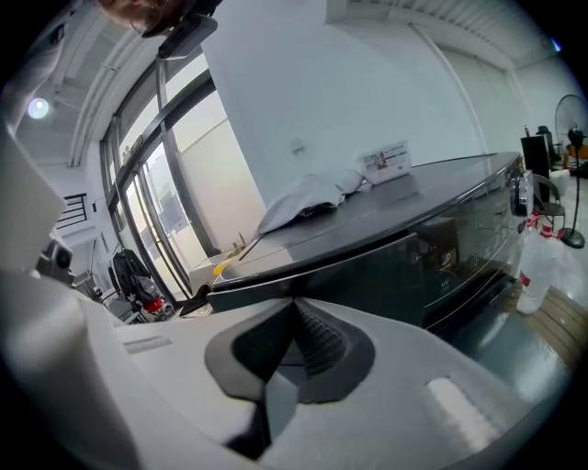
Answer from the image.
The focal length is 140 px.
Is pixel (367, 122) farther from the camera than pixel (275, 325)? yep
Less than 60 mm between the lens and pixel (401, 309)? nope
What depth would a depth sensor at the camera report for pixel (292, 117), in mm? roughly 775 mm
